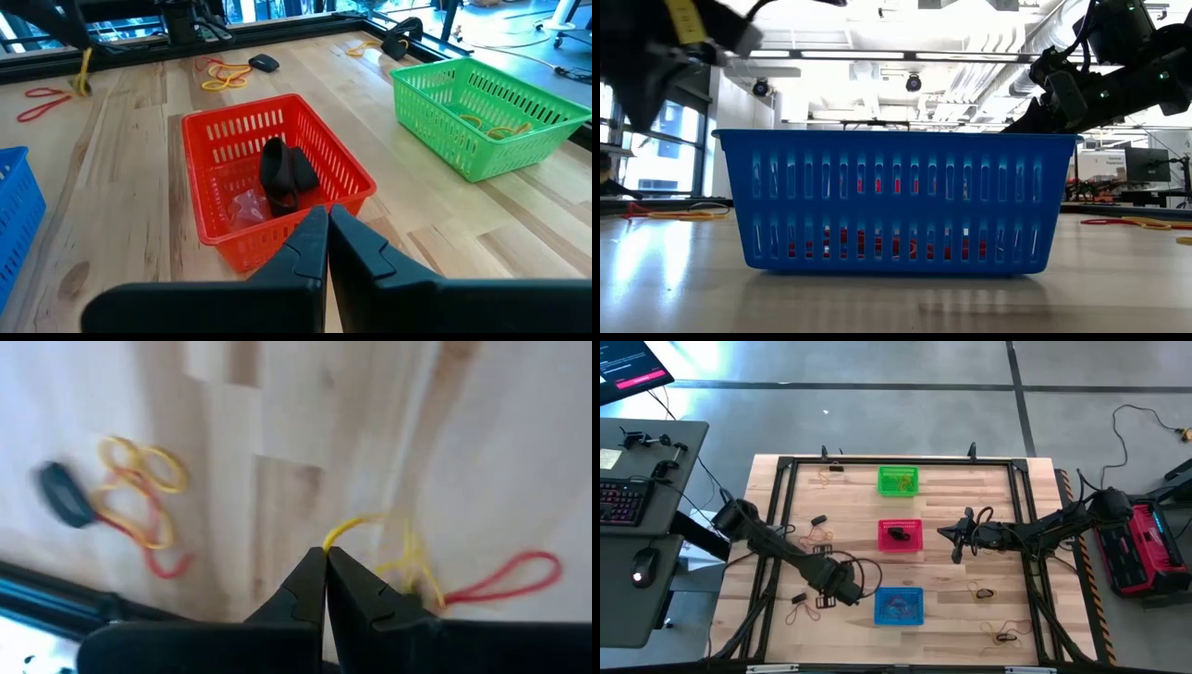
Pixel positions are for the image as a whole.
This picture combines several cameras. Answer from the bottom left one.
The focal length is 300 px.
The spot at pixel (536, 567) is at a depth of 17.9 centimeters.
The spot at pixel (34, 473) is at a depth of 25.2 centimeters.
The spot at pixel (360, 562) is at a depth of 21.0 centimeters.
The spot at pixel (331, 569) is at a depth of 8.7 centimeters.
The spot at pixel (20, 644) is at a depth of 39.1 centimeters.
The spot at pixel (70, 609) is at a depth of 30.9 centimeters.
